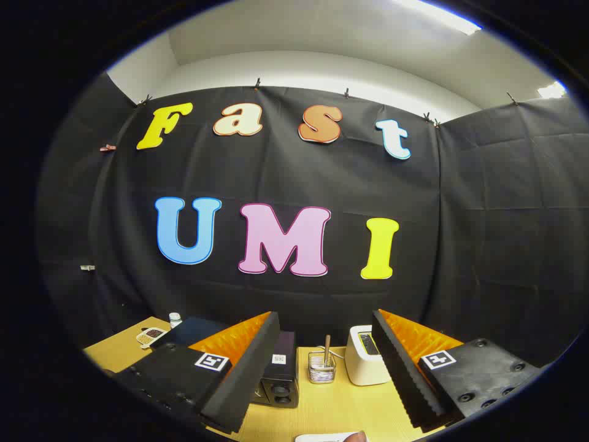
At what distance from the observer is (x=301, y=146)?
81.0 centimetres

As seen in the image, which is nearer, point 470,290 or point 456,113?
point 470,290

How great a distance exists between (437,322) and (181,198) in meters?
1.395

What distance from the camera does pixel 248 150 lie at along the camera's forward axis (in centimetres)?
79.8

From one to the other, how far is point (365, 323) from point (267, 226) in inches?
25.78

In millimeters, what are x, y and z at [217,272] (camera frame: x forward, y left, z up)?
(751, 319, -233)

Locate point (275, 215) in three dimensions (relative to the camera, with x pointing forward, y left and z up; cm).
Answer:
(78.0, 7.3, 2.6)

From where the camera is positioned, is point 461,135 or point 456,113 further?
point 456,113

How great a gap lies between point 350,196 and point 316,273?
385 millimetres

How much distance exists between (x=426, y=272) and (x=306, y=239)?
62.2 cm

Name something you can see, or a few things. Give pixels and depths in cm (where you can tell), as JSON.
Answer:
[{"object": "small bottle", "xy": [175, 319], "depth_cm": 49.3}, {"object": "small black toaster oven", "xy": [279, 377]}, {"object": "white wall", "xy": [311, 67]}, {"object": "white toaster", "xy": [365, 356], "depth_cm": 36.5}, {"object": "wire basket", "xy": [321, 367]}, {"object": "light wooden tabletop", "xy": [335, 411]}]

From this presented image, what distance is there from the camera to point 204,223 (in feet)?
2.507

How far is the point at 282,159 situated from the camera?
79.8cm

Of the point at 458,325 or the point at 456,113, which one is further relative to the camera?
the point at 456,113

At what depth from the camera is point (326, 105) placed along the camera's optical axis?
840 mm

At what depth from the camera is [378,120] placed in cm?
85.6

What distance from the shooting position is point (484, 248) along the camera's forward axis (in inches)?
22.73

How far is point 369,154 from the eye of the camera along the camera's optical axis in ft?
2.720
